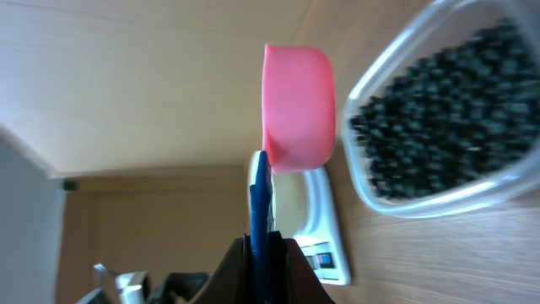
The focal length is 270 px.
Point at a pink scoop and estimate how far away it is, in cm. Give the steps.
Location: (299, 100)
Edges: (298, 46), (298, 171)
Apparent span = 171 - 46 = 125 px
True span ≈ 6.0 cm
Distance = focal length · true span / apparent span = 270 · 6.0 / 125 = 13.0 cm
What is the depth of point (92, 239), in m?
1.094
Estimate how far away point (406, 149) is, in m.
0.216
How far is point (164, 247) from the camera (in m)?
1.121
